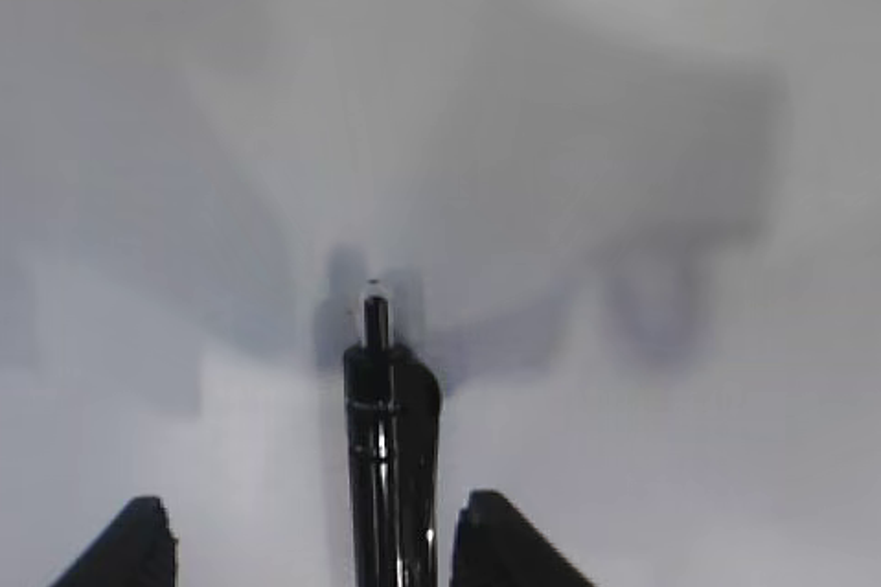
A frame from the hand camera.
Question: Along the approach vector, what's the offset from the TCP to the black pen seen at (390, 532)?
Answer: 2.5cm.

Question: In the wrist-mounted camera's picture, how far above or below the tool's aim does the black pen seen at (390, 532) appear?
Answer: 2.1cm down.

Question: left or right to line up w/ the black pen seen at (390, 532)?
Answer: Right.

